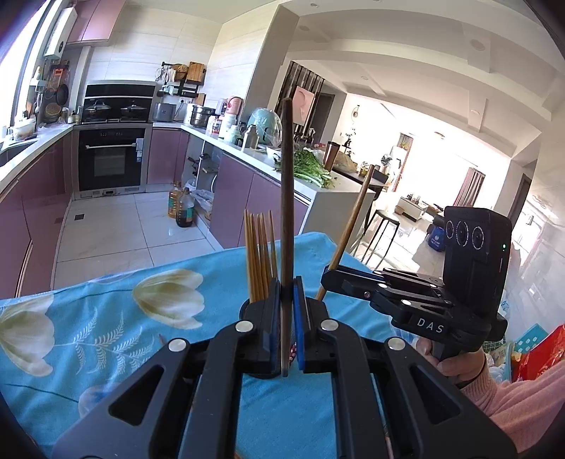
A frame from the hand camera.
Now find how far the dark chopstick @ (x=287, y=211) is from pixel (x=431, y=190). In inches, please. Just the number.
241.9
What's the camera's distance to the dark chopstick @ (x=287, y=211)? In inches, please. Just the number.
4.6
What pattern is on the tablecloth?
It has pale flower petals and leafy fronds printed on it.
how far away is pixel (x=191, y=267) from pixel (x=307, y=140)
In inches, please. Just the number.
103.8
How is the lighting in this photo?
Bright, with some overexposed areas
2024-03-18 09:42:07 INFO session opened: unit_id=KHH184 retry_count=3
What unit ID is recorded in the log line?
The unit ID recorded is KHH184.
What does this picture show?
A hand-held gripper is over a table with a blue patterned cloth, where chopsticks stand in a dark holder, with a kitchen with purple cabinets in the background.
